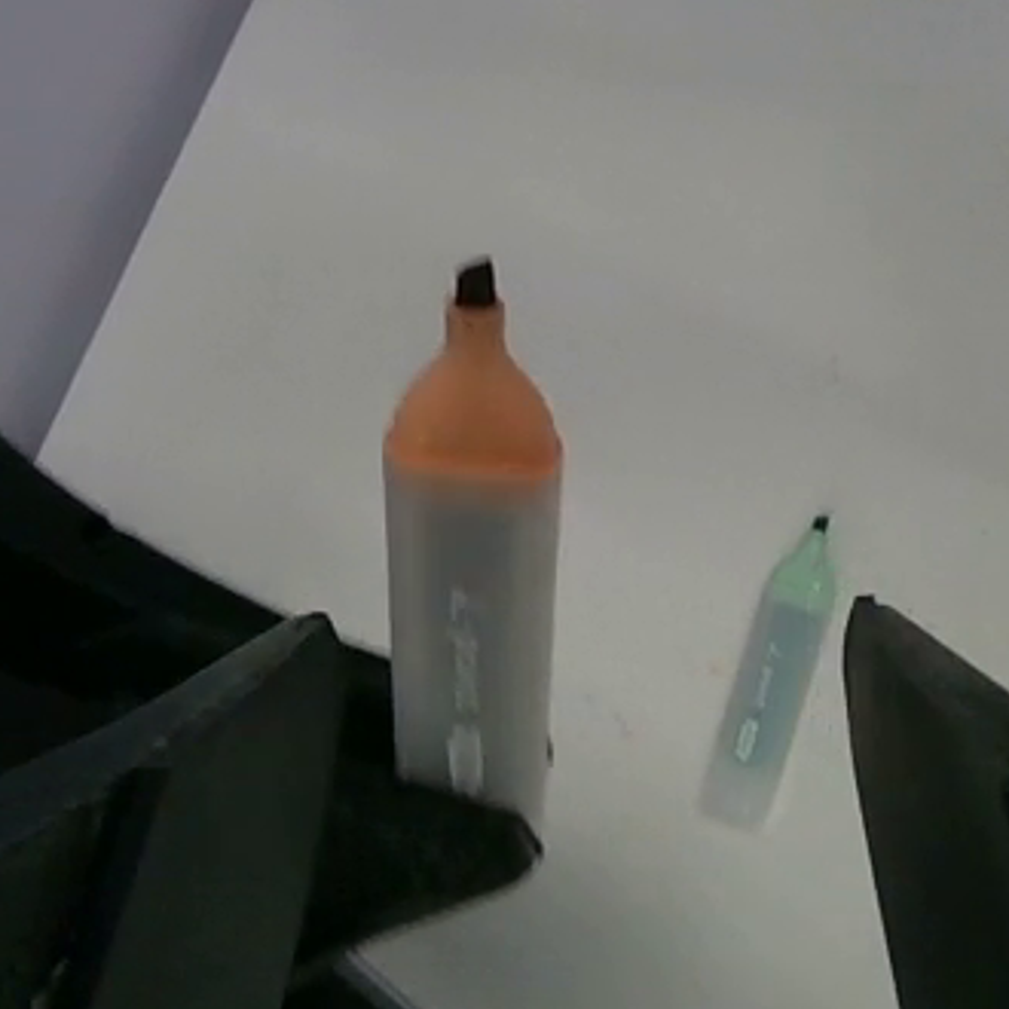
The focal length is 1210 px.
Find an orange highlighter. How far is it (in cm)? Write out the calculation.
Pixel: (475, 457)
Opposite edges: (389, 544), (554, 544)
Size in pixels = 554 - 389 = 165 px
True size: about 2.2 cm
Distance = focal length * true size / size in pixels = 1210 * 2.2 / 165 = 16.1 cm
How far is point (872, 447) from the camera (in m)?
0.402
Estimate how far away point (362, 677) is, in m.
0.190
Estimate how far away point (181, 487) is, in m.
0.545
